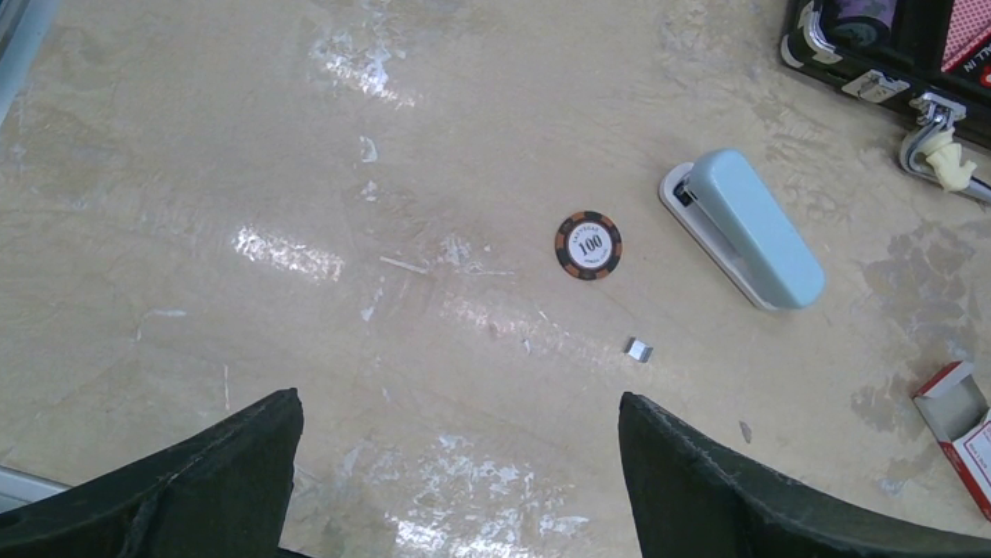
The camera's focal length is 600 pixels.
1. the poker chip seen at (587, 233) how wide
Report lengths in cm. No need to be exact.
4 centimetres
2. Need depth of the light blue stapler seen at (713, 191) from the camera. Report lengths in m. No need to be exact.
0.31 metres
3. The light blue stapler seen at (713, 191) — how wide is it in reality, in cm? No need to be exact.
5 centimetres
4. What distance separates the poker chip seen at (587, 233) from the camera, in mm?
342 millimetres
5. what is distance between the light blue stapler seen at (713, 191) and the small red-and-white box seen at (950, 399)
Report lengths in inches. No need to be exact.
9 inches
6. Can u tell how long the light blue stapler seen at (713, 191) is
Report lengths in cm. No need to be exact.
10 centimetres
